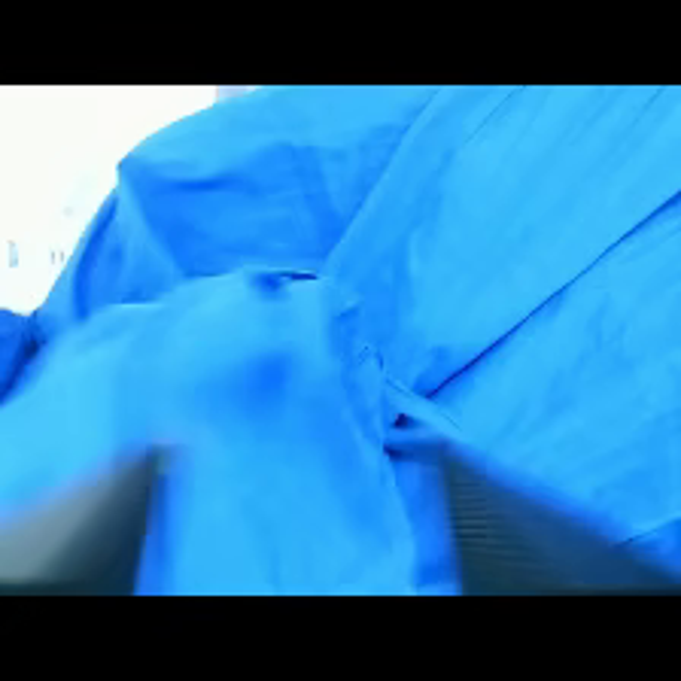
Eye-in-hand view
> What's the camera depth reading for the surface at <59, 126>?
Approximately 456 millimeters.
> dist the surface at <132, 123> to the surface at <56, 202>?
Around 72 millimeters.
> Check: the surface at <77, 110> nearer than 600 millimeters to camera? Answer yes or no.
Yes.
